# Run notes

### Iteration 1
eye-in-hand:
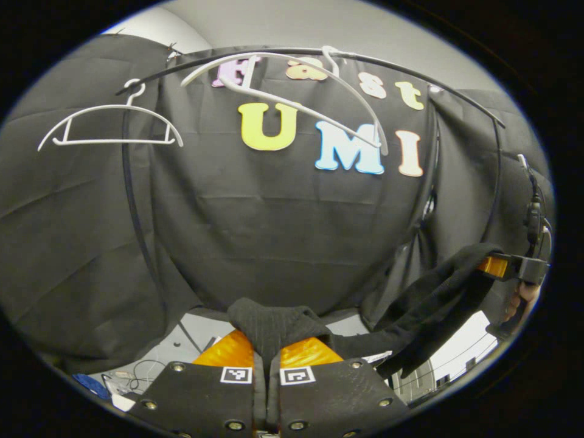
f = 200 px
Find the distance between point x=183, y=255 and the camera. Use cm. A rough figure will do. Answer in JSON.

{"value_cm": 99}

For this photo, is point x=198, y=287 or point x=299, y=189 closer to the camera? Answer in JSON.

{"value": "point x=299, y=189"}

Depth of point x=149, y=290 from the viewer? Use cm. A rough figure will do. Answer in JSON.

{"value_cm": 76}

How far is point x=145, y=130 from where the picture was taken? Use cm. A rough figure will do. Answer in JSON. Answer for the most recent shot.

{"value_cm": 75}


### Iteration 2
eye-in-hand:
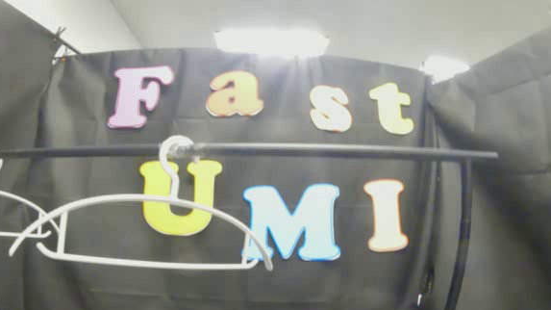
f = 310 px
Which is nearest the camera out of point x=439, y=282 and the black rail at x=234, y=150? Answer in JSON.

{"value": "black rail at x=234, y=150"}

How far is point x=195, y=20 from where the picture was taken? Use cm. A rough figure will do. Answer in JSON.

{"value_cm": 294}

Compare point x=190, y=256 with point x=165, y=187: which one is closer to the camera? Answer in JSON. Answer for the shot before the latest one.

{"value": "point x=165, y=187"}

